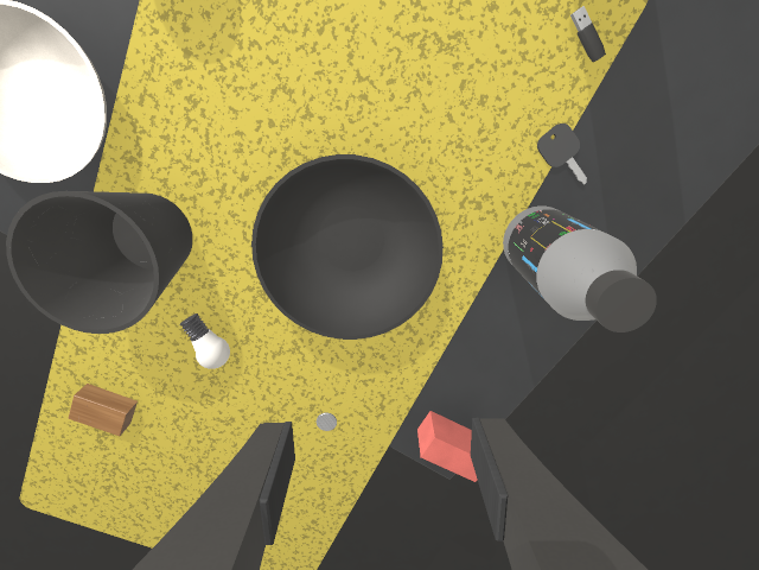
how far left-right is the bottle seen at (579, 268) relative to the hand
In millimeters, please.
Approximately 110 millimeters right.
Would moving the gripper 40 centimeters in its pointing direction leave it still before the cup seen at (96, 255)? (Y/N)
N
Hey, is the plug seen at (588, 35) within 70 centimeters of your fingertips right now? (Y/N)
Y
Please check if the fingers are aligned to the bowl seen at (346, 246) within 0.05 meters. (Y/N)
Y
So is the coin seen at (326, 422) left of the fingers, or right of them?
Going by the photo, left.
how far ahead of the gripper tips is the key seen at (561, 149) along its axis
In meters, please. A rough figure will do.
0.23 meters in the pointing direction.
